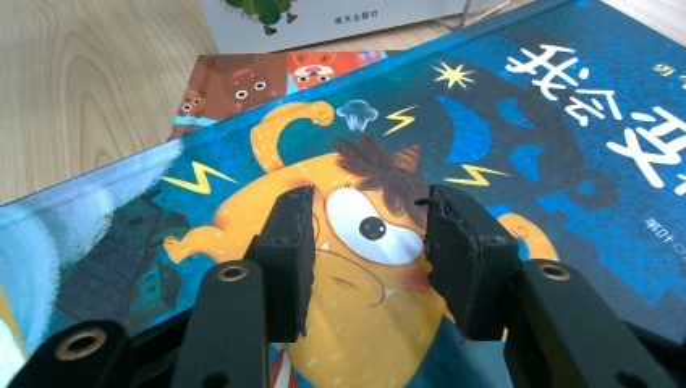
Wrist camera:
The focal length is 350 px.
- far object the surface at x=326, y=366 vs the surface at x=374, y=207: The surface at x=374, y=207
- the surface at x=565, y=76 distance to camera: 148 mm
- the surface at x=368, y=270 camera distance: 107 mm
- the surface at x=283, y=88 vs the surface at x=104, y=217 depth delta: 43 mm
